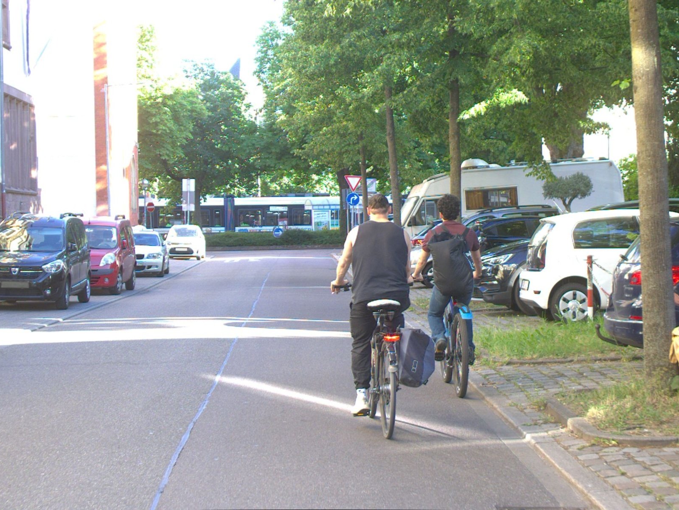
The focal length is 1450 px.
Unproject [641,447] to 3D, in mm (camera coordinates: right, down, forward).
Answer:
(1967, 1242, 9515)

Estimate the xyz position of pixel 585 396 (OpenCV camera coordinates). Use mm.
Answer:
(2026, 1152, 12004)

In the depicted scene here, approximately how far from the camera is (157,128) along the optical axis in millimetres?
75971

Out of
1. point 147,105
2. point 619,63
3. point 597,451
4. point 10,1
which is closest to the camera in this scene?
point 597,451

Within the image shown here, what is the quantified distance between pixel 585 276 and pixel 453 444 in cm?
920

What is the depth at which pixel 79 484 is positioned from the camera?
8.54 meters

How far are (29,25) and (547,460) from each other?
34.3m

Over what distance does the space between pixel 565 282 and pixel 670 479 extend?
10426 millimetres

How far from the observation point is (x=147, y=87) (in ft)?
230

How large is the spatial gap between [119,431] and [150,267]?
2652cm

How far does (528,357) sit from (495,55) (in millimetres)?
10479

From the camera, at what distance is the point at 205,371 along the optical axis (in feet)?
48.3

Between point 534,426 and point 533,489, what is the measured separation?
236 cm

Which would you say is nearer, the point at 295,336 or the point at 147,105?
the point at 295,336

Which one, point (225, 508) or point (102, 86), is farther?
point (102, 86)

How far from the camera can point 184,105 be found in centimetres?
7439

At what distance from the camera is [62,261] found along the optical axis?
26651mm

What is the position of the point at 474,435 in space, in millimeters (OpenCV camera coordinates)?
(1000, 1326, 10793)

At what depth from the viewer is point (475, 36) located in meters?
24.2

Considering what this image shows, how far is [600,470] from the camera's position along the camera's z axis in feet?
29.4

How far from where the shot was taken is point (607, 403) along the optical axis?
439 inches

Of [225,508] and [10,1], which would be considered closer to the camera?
[225,508]

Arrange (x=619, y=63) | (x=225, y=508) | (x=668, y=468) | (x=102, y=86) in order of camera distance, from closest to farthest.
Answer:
(x=225, y=508), (x=668, y=468), (x=619, y=63), (x=102, y=86)
